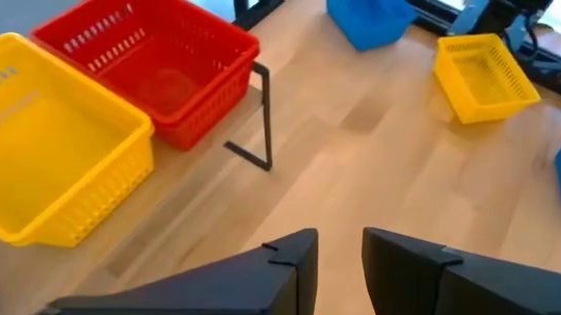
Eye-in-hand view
<question>Give the straight-line distance between the yellow basket seen at [62, 150] and the tool tip. Tell me briefly.</question>
<answer>297 mm from the fingertips.</answer>
